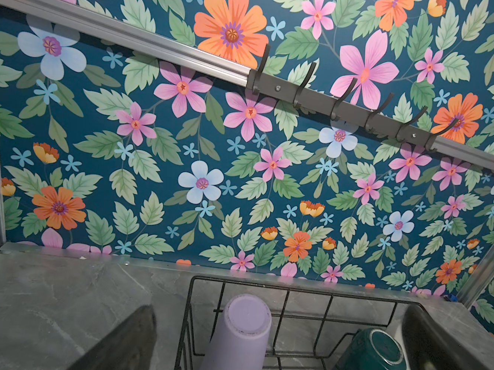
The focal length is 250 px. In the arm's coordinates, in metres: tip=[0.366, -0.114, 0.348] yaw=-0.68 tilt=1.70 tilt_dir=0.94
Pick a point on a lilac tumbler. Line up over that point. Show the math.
Lilac tumbler: at (231, 367)
Going straight down, the gripper lands: below the image
Offset right in the image ≈ 0.016 m
Offset up in the image ≈ 0.139 m
Image right, in the arm's axes = (cos(yaw), sin(yaw)) = (cos(-0.68), sin(-0.68)) = (0.778, -0.629)
Image up, in the arm's axes = (-sin(yaw), cos(yaw)) = (0.629, 0.778)
Move = offset right × image right + offset up × image up = 0.016 × (0.778, -0.629) + 0.139 × (0.629, 0.778) = (0.100, 0.098) m
Target = tip + move = (0.366, -0.114) + (0.100, 0.098) = (0.466, -0.016) m
Length of the move = √(0.100² + 0.098²) = 0.140 m
Lined up before the move (within 0.02 m)? 0.140 ≥ 0.02, so no
